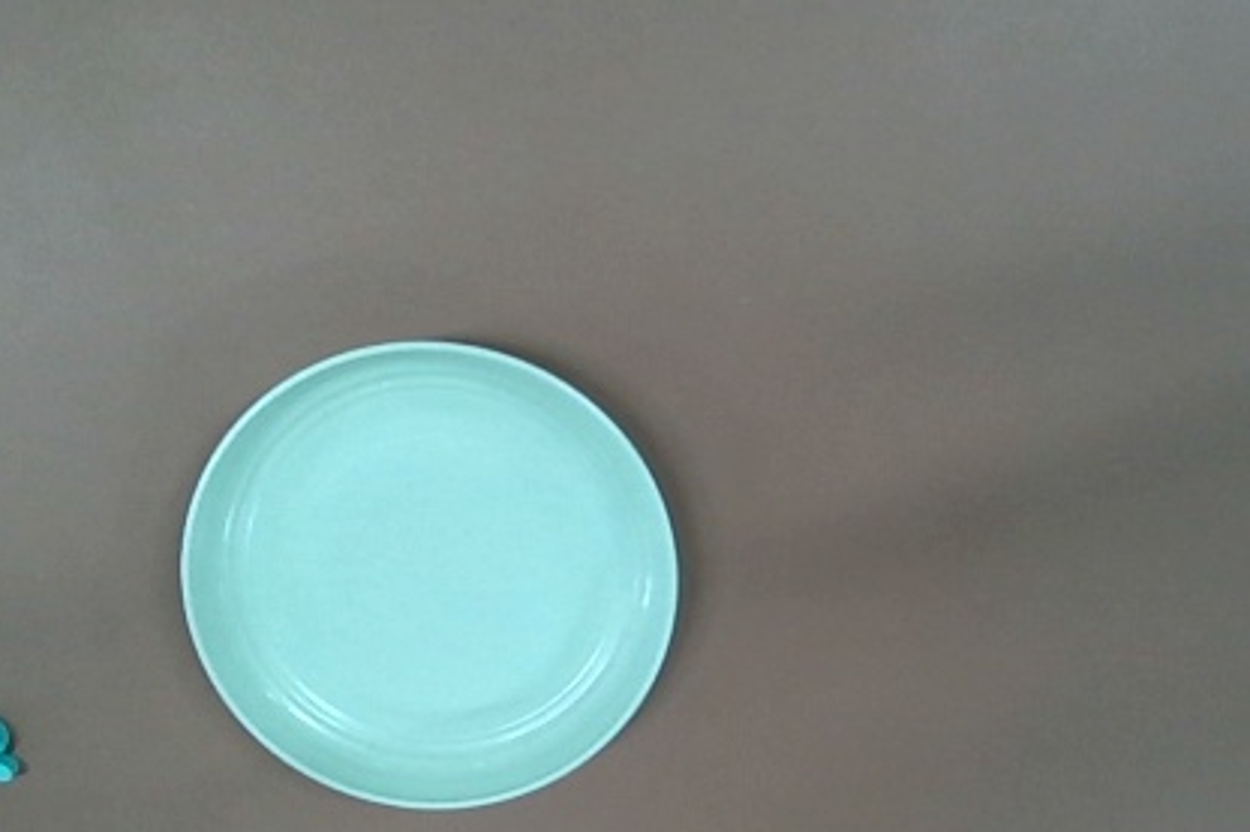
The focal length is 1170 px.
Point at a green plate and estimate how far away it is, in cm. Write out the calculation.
Position in the image: (425, 578)
Edge pixels: (181, 576), (680, 576)
Size in pixels = 680 - 181 = 499 px
Real size ≈ 20.0 cm
Depth = focal length · real size / size in pixels = 1170 · 20.0 / 499 = 46.9 cm
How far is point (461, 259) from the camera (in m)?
0.45
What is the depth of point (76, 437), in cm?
46.6
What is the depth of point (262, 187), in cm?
43.9
